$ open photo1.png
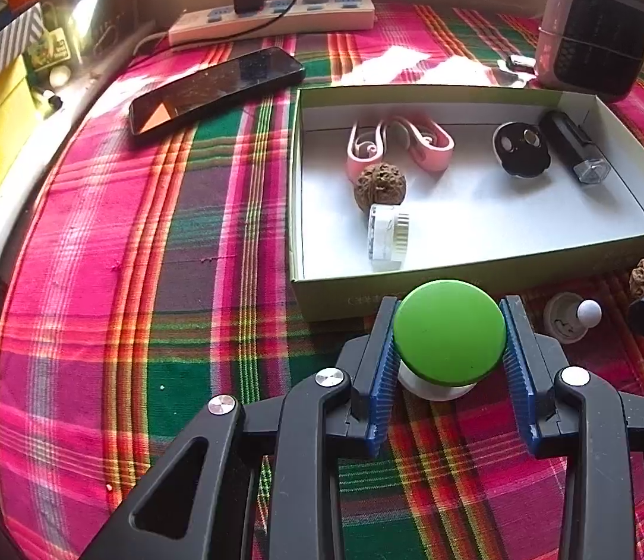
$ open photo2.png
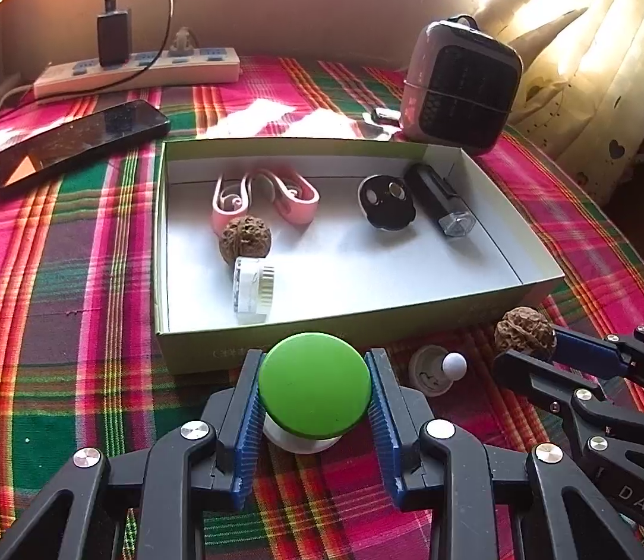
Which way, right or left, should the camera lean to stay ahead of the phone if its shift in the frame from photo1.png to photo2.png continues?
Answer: left
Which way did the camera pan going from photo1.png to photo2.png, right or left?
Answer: right
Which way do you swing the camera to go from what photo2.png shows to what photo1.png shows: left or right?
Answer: left
